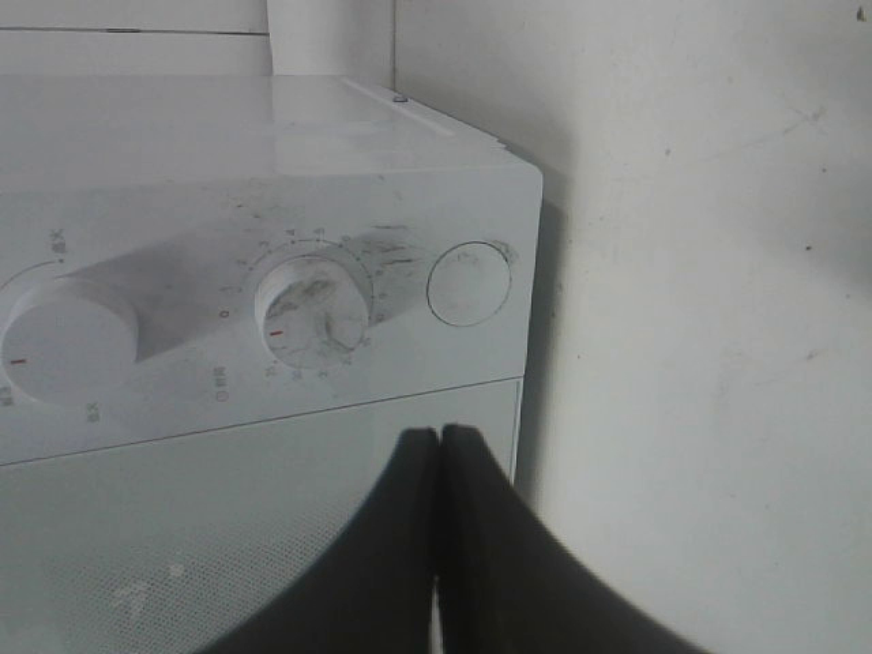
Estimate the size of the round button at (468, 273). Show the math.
Real span ≈ 3.4 cm
Endpoints: (468, 243), (468, 326)
Span in the image = 326 − 243 = 83 px
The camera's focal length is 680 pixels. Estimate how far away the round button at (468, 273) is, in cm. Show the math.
Depth = focal length × real span / span in the image = 680 × 3.4 / 83 = 27.9 cm
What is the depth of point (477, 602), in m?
0.068
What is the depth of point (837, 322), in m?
0.166
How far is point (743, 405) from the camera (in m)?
0.197
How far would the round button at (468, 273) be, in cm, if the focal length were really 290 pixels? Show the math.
Depth = focal length × real span / span in the image = 290 × 3.4 / 83 = 11.9 cm
